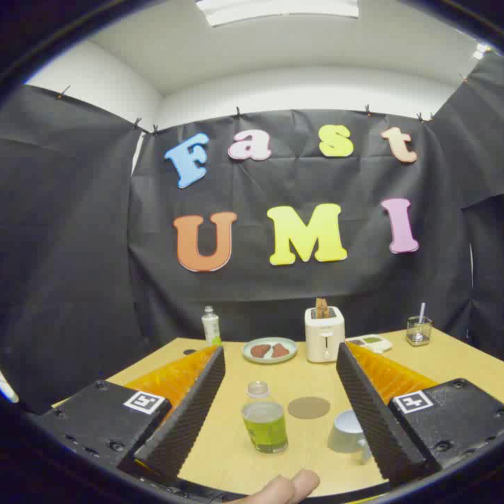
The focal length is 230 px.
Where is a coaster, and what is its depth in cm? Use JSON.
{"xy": [309, 407], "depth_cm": 39.7}
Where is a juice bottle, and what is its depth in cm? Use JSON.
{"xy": [264, 418], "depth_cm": 22.0}
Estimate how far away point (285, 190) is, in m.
1.039
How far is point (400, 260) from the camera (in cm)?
97.9
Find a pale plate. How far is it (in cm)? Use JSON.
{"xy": [269, 350], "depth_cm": 75.3}
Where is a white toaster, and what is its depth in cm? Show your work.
Position in the image: (324, 334)
Opposite edges: (305, 335), (345, 332)
Size in pixels = √((345 - 305)² + (335 - 332)²) = 40 px
Real size ≈ 12.3 cm
Distance from the camera = focal length × real size / size in pixels = 230 × 12.3 / 40 = 70.7 cm
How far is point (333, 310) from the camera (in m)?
0.758
